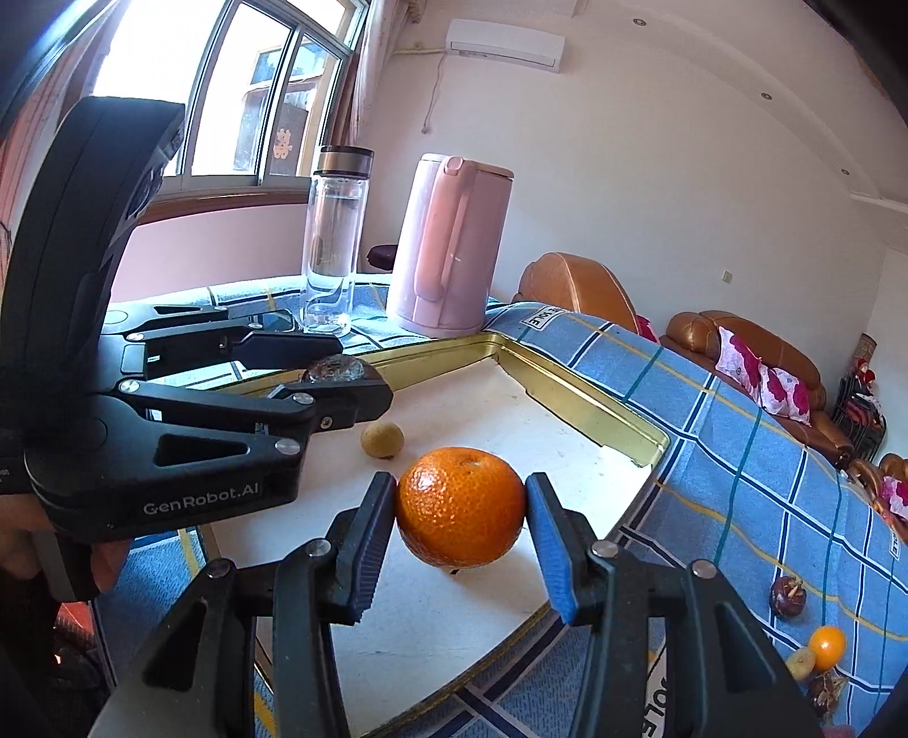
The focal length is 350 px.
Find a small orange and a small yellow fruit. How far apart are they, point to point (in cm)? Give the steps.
Small orange: pixel (461, 500), depth ≈ 10.1 cm
Small yellow fruit: pixel (383, 439), depth ≈ 21.2 cm
Gap in the image plane ≈ 4.8 cm
Depth gap = 21.2 − 10.1 = 11.1 cm
Straight-line distance = √(gap in the image plane² + depth gap²) = √(4.8² + 11.1²) = 12.1 cm
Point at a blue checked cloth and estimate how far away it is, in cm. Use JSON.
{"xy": [736, 493], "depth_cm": 24.8}
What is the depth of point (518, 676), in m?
0.117
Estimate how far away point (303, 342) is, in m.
0.157
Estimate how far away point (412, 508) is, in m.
0.103
